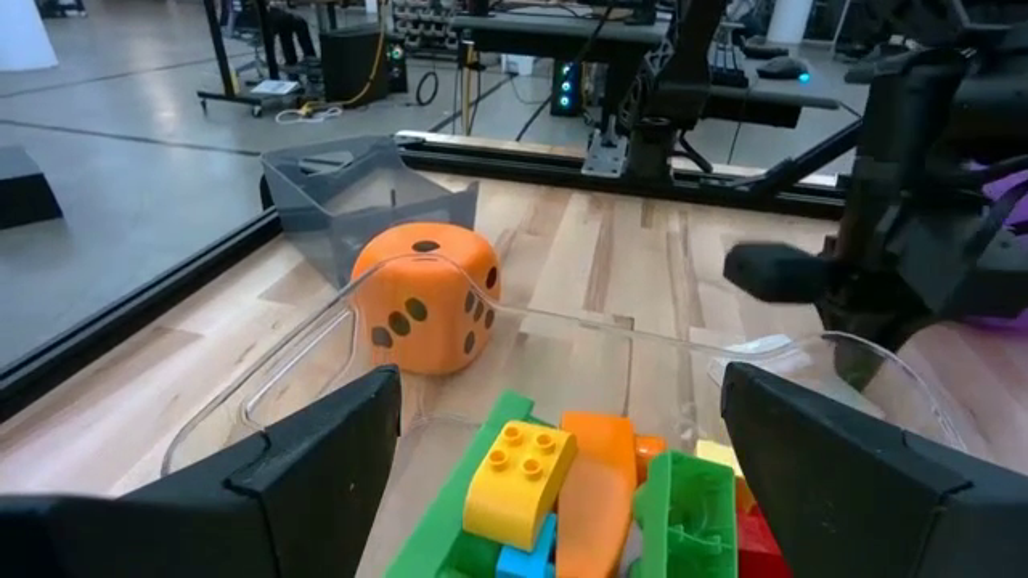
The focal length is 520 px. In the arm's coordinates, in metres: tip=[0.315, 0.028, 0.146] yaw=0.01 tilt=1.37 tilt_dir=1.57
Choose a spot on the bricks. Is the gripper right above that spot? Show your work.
Bricks: at (579, 490)
Going straight down, the gripper lands: below the image
Offset right in the image ≈ 0.022 m
Offset up in the image ≈ 0.074 m
Image right, in the arm's axes = (cos(yaw), sin(yaw)) = (cos(0.01), sin(0.01)) = (1.000, 0.010)
Image up, in the arm's axes = (-sin(yaw), cos(yaw)) = (-0.010, 1.000)
Move = offset right * image right + offset up * image up = 0.022 * (1.000, 0.010) + 0.074 * (-0.010, 1.000) = (0.021, 0.074) m
New position = tip + move = (0.315, 0.028) + (0.021, 0.074) = (0.336, 0.102) m
Distance to move = sqrt(0.021^2 + 0.074^2) = 0.077 m
Lined up (within 0.02 m)? 0.077 >= 0.02, so no
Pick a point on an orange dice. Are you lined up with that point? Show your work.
Orange dice: at (426, 299)
Going straight down, the gripper lands: below the image
Offset right in the image ≈ -0.064 m
Offset up in the image ≈ 0.187 m
Image right, in the arm's axes = (cos(yaw), sin(yaw)) = (cos(0.01), sin(0.01)) = (1.000, 0.010)
Image up, in the arm's axes = (-sin(yaw), cos(yaw)) = (-0.010, 1.000)
Move = offset right * image right + offset up * image up = -0.064 * (1.000, 0.010) + 0.187 * (-0.010, 1.000) = (-0.066, 0.186) m
New position = tip + move = (0.315, 0.028) + (-0.066, 0.186) = (0.249, 0.214) m
Distance to move = sqrt((-0.066)^2 + 0.186^2) = 0.197 m
Lined up (within 0.02 m)? 0.197 >= 0.02, so no
